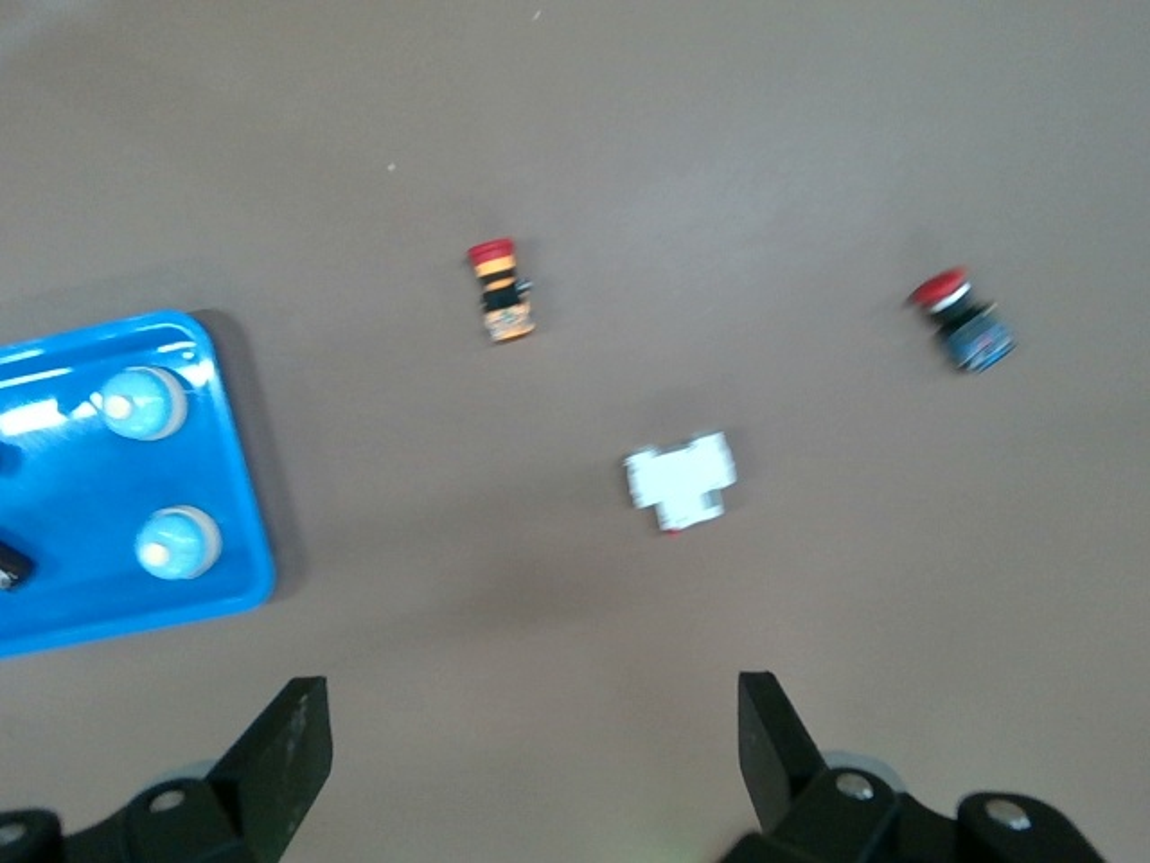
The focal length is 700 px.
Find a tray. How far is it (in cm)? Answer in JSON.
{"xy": [81, 486], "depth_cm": 62.2}
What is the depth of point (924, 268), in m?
0.554
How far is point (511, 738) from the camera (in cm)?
63.6
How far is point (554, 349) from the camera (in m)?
0.582
